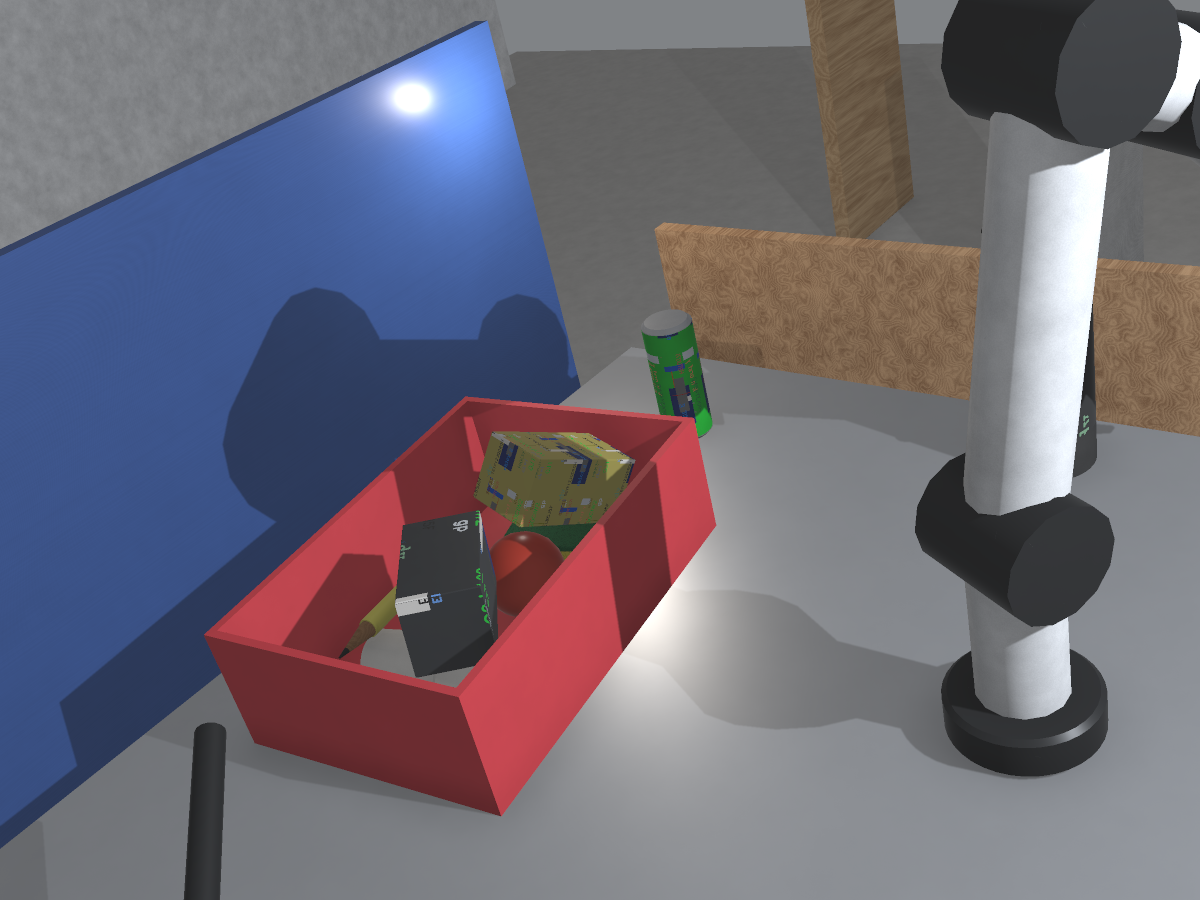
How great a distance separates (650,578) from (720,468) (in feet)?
0.726

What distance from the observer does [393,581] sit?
1.248m

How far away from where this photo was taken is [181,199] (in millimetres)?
1234

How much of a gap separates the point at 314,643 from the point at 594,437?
317mm

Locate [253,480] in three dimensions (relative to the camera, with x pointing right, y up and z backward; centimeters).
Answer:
(-35.6, -3.1, -135.3)

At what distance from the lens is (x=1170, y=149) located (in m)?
0.836

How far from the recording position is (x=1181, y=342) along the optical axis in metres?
1.280

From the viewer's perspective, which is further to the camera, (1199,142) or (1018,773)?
(1018,773)

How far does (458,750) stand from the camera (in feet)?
3.175

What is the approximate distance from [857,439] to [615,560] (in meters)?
0.352

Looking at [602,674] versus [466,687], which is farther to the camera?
[602,674]

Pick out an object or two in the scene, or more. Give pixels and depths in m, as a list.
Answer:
- can (676, 367): 1.345 m

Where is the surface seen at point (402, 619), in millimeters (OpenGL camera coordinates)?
(-151, -129, -1006)

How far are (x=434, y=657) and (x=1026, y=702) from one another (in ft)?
1.435

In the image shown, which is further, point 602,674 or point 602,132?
point 602,132

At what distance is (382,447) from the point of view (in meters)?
1.482

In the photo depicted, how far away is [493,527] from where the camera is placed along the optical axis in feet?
4.356

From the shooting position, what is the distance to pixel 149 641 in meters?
1.290
